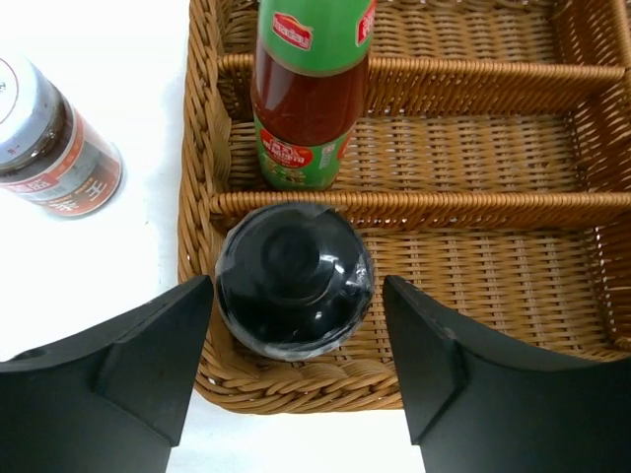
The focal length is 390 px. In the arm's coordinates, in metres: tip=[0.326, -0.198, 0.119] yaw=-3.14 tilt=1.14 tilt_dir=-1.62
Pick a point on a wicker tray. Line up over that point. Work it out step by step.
Wicker tray: at (483, 184)
Going straight down, the gripper lands at: (296, 284)
Error right in the image ~ 0.139 m
Error up in the image ~ 0.086 m
Image right, in the arm's axes = (cos(yaw), sin(yaw)) = (cos(-3.14), sin(-3.14)) = (-1.000, -0.002)
Image up, in the arm's axes = (-sin(yaw), cos(yaw)) = (0.002, -1.000)
Move = error right * image right + error up * image up = 0.139 * (-1.000, -0.002) + 0.086 * (0.002, -1.000) = (-0.139, -0.086) m
Goal = tip + move = (0.326, -0.198) + (-0.139, -0.086) = (0.187, -0.284) m
Length of the move = sqrt((-0.139)**2 + (-0.086)**2) = 0.163 m
Lined up before the move (within 0.02 m)? 0.163 >= 0.02, so no
